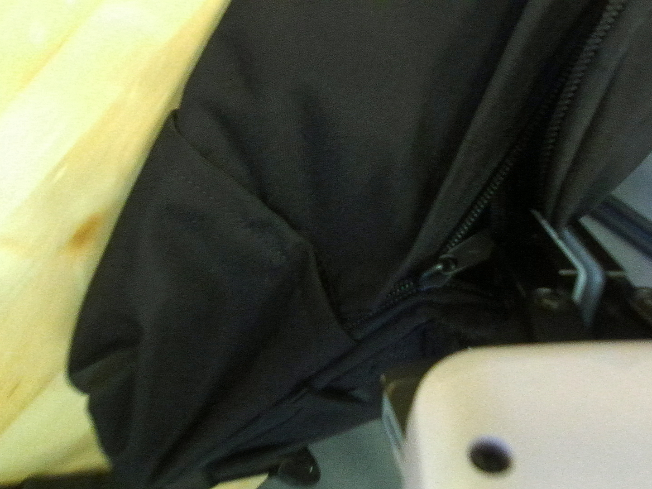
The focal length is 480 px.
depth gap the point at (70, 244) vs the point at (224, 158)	4.1 cm.
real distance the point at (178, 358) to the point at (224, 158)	8.8 cm.
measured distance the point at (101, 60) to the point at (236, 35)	5.3 cm.
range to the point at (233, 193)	19.1 cm.
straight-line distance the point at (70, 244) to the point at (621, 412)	23.5 cm.
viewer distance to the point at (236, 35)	19.4 cm.
